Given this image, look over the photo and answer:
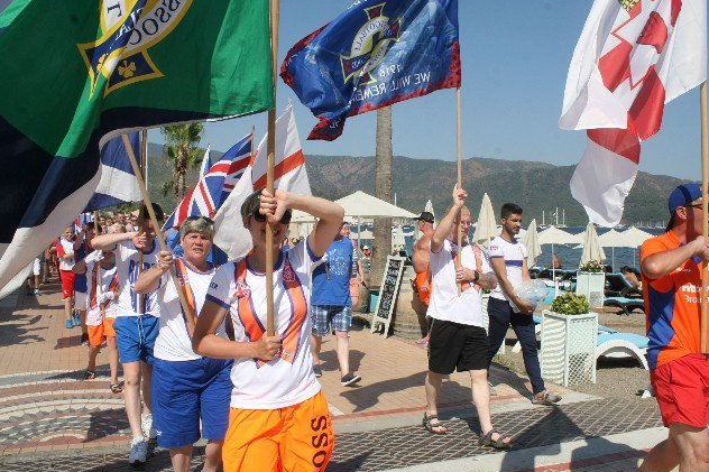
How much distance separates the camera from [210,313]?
345cm

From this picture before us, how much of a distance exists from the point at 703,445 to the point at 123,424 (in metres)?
5.21

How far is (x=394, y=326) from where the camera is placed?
12.9m

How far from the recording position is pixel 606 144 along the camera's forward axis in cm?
450

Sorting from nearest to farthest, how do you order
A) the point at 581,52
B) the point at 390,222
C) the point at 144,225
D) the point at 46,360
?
the point at 581,52 → the point at 144,225 → the point at 46,360 → the point at 390,222

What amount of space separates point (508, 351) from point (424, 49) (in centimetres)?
642

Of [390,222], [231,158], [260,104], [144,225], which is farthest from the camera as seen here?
[390,222]

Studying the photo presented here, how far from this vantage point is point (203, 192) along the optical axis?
6.14 m

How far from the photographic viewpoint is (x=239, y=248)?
562 cm

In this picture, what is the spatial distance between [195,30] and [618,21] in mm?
2687

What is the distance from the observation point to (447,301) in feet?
20.7

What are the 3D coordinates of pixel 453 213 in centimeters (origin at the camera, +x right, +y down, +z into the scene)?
(86, -19, 592)

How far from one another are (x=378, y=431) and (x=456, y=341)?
3.83 feet

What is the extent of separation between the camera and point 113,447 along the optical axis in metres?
5.96

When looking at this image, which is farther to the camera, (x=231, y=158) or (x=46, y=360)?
(x=46, y=360)

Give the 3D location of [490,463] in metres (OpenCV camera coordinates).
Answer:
(1.08, 1.81, 5.42)

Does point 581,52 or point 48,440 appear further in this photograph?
point 48,440

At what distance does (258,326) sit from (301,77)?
8.58ft

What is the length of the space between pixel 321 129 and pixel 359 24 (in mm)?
1017

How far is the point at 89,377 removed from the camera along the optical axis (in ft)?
29.3

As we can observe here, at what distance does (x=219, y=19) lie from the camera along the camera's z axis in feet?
11.3

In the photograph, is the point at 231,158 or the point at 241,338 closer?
the point at 241,338

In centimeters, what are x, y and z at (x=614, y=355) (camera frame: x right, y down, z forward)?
(371, 171, 972)
